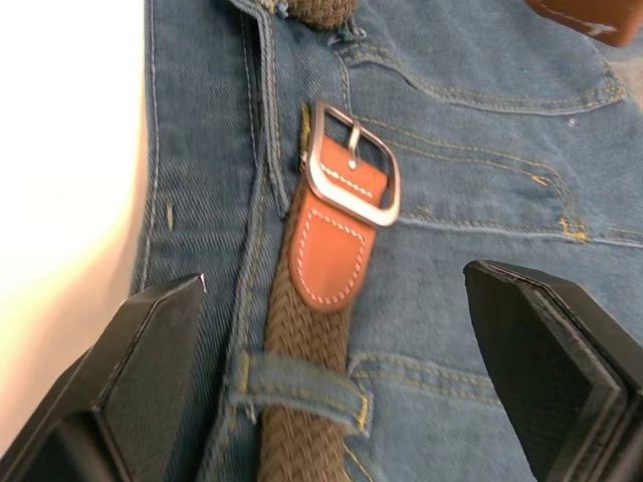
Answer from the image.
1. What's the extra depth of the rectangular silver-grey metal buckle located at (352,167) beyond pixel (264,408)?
approx. 3.8 cm
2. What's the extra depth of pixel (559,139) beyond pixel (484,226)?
approx. 4.6 cm
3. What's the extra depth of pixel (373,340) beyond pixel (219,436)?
approx. 4.2 cm
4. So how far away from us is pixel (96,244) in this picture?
approx. 13.0 cm
